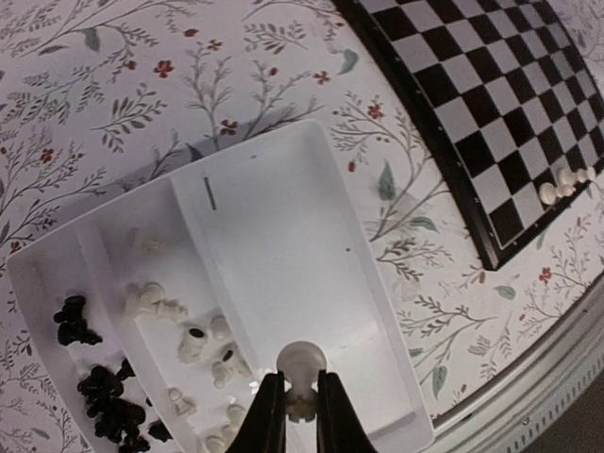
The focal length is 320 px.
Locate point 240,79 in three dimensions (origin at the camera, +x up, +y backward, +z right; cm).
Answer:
(11.1, -23.1, -4.6)

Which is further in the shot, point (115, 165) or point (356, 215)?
point (115, 165)

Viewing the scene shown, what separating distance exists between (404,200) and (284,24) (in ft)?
0.578

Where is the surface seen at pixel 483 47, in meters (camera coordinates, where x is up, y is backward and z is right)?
(0.161, -0.233, 0.169)

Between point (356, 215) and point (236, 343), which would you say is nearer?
point (356, 215)

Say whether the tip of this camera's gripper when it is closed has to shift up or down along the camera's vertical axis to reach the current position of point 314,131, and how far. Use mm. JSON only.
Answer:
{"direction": "up", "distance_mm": 113}

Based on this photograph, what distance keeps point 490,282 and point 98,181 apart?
0.338 metres

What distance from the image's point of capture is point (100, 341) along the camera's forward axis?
0.212 meters

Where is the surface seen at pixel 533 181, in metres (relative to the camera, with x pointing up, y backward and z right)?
(0.036, -0.234, 0.209)

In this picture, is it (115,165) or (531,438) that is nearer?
(115,165)

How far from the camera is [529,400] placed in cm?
24.7

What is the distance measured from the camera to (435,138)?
22.7cm

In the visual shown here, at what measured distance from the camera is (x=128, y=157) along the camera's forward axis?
0.730 ft

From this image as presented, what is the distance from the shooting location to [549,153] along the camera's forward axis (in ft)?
0.775

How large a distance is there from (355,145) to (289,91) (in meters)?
0.066

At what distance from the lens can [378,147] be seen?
0.239 meters

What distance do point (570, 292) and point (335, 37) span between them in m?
0.347

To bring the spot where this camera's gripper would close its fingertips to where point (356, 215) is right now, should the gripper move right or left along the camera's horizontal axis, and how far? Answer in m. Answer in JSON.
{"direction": "right", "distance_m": 0.035}

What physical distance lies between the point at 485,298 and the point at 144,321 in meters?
0.282

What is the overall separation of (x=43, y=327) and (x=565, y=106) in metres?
0.528

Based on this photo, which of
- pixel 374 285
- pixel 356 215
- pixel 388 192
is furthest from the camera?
pixel 388 192

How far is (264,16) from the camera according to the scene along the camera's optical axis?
234 millimetres

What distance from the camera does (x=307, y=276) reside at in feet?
0.756

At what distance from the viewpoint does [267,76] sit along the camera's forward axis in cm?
23.3

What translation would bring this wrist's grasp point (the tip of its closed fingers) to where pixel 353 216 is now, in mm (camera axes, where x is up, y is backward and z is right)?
(55, -107, 34)

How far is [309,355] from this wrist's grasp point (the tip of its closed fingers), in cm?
1.1

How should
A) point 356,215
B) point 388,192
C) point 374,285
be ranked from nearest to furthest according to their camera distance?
point 356,215 → point 374,285 → point 388,192
